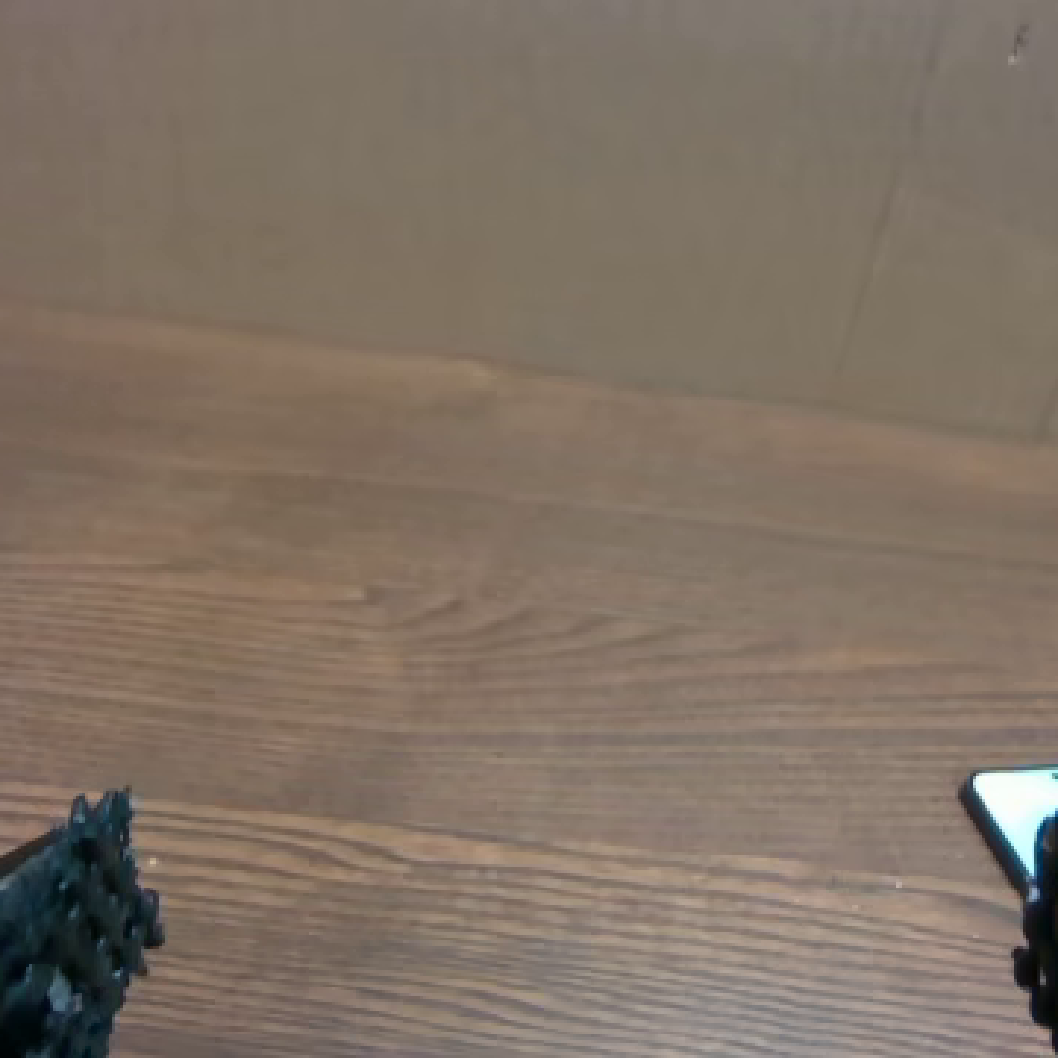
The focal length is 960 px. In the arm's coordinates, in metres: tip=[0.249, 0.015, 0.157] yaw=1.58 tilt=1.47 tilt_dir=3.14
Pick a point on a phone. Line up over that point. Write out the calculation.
Phone: pixel (1018, 794)
Going straight down, the gripper lands: below the image
Offset right in the image: about 0.182 m
Offset up in the image: about 0.178 m
Image right, in the arm's axes = (cos(yaw), sin(yaw)) = (cos(1.58), sin(1.58)) = (-0.009, 1.000)
Image up, in the arm's axes = (-sin(yaw), cos(yaw)) = (-1.000, -0.009)
Move = offset right * image right + offset up * image up = 0.182 * (-0.009, 1.000) + 0.178 * (-1.000, -0.009) = (-0.180, 0.180) m
Target = tip + move = (0.249, 0.015) + (-0.180, 0.180) = (0.069, 0.195) m
Length of the move = sqrt((-0.180)^2 + 0.180^2) = 0.255 m
Lined up before moving (within 0.02 m)? 0.255 >= 0.02, so no
